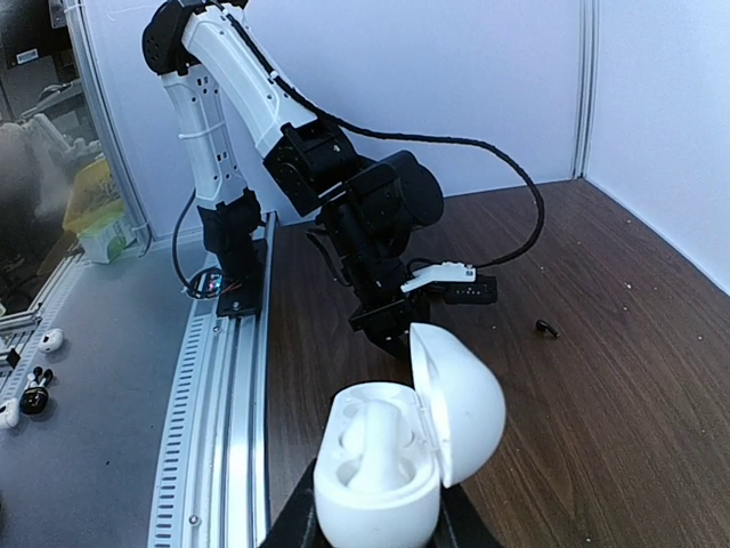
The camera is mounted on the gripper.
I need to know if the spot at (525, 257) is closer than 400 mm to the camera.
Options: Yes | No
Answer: No
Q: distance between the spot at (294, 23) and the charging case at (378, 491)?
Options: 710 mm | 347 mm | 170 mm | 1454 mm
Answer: 710 mm
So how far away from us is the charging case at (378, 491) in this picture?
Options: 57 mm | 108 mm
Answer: 57 mm
